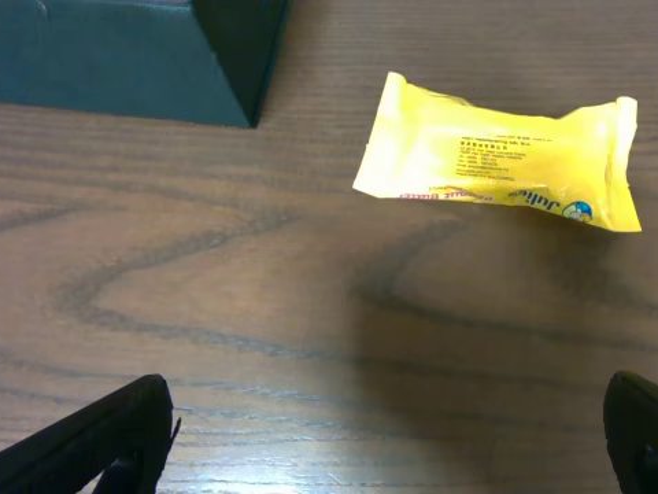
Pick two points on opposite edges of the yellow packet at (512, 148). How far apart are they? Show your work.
Physical span: about 11.9 cm
Edges: (373, 129), (626, 165)
Span in the image = sqrt((626 - 373)^2 + (165 - 129)^2) = 256 px
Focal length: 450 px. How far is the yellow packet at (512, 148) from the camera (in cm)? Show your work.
Distance = focal length * physical span / span in the image = 450 * 11.9 / 256 = 20.9 cm
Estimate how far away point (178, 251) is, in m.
0.212
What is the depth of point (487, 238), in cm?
21.2
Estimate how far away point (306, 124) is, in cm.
23.5
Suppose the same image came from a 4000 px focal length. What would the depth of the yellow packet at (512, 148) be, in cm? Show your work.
Distance = focal length * physical span / span in the image = 4000 * 11.9 / 256 = 185.9 cm
